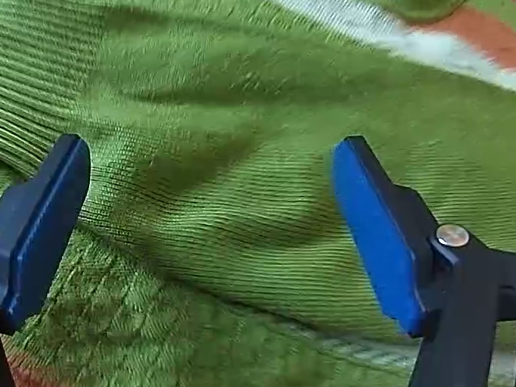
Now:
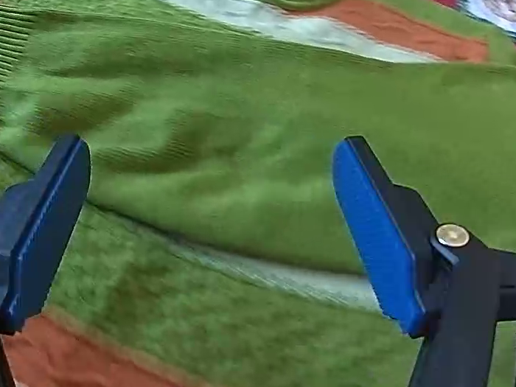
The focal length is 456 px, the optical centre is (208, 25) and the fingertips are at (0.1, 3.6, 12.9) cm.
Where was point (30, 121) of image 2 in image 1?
[117, 174]
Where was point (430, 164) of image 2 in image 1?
out of view
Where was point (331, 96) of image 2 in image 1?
[480, 137]
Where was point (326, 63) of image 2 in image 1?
[468, 93]
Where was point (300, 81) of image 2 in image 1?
[448, 117]
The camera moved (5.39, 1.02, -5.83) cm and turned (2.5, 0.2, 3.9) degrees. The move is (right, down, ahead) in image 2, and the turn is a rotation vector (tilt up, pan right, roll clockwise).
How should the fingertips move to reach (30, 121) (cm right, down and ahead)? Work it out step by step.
In image 1: (117, 174)
Lens distortion: too large to triangulate
Depth ≈ 18.6 cm
Right of the camera ≈ -7.8 cm
Down from the camera ≈ 4.2 cm
From the fingertips = (right, down, depth) − fingertips = (-7.8, 4.2, 18.6) − (0.1, 3.6, 12.9) = (-7.9, 0.6, 5.7) cm
Between the fingers? no
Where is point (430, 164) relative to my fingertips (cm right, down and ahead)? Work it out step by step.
In image 1: out of view, so can't triangulate
Depth ≈ 18.3 cm
Right of the camera ≈ 10.1 cm
Down from the camera ≈ 6.4 cm
From the fingertips = (right, down, depth) − fingertips = (10.1, 6.4, 18.3) − (0.1, 3.6, 12.9) = (10.0, 2.8, 5.4) cm
Between the fingers? no
